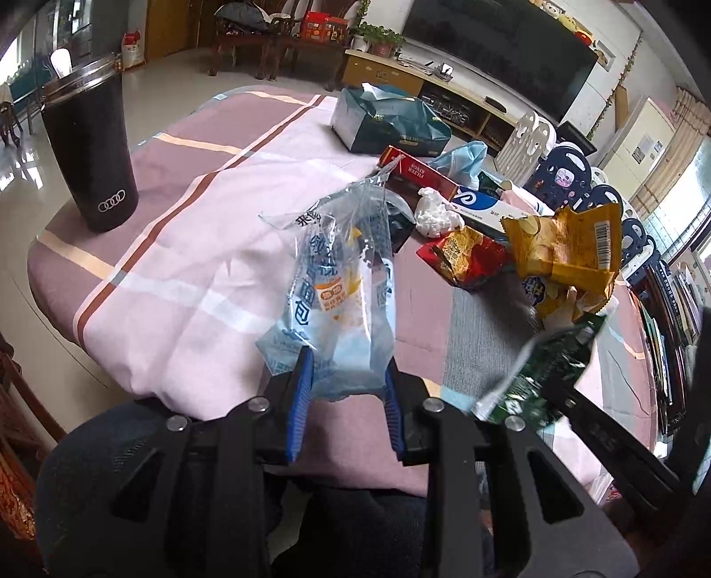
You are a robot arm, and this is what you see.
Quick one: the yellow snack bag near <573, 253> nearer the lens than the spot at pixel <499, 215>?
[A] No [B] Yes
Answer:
B
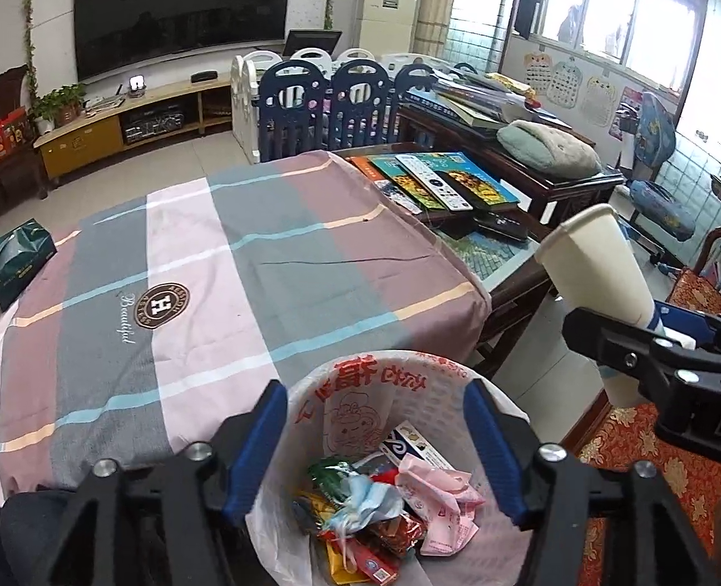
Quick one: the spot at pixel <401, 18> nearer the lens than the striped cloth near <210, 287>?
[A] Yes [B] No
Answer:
B
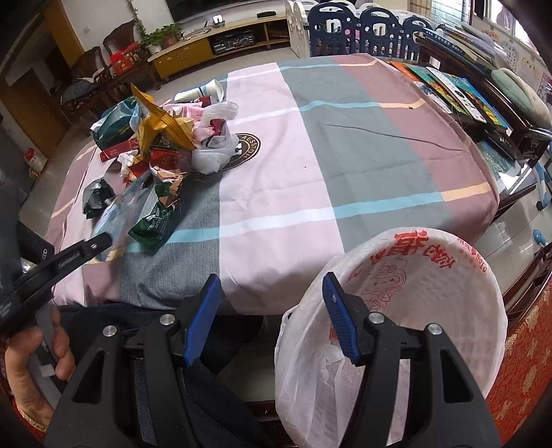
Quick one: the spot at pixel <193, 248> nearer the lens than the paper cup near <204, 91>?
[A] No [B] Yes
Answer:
B
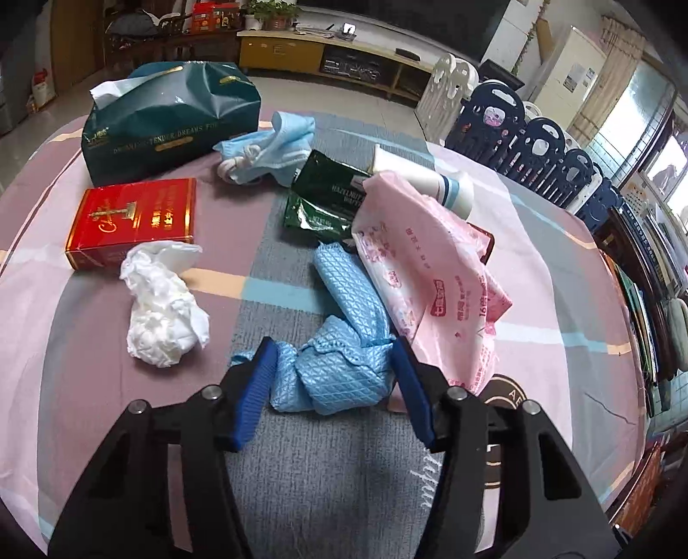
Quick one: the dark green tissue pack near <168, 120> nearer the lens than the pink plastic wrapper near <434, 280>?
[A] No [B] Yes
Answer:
A
